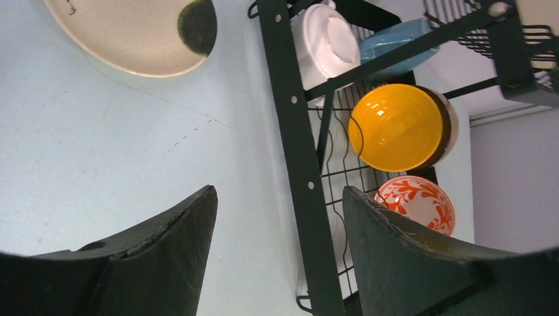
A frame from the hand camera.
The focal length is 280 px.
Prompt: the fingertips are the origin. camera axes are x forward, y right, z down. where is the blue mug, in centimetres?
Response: [24.2, 16.3, -18.9]

